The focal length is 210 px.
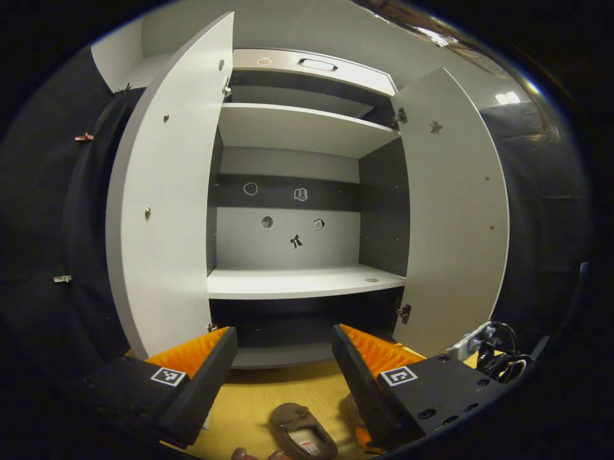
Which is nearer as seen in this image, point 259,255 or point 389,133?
point 389,133

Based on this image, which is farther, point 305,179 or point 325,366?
point 305,179

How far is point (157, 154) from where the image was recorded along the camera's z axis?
13.0cm

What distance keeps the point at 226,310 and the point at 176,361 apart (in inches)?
23.92

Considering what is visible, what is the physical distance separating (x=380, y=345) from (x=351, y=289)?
324 millimetres

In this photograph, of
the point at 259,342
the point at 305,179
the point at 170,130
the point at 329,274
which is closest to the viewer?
the point at 170,130

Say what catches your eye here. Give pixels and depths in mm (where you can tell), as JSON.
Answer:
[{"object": "shoe cabinet", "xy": [298, 211], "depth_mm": 667}, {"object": "wooden floor", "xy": [272, 390]}]

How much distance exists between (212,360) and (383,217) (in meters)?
0.60

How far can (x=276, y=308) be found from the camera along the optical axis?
25.36 inches

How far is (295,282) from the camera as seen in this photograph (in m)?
0.46

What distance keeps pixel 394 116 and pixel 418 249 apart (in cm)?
45.0

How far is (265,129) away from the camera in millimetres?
506

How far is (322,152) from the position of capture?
2.238 feet

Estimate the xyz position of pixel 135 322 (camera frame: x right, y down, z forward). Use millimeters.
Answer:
(-117, 75, 90)

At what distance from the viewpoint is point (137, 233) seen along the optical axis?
0.11 metres

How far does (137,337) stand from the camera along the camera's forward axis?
89mm

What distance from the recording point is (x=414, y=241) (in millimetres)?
461

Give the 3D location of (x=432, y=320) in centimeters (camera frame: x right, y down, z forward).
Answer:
(29.1, 22.6, 35.5)
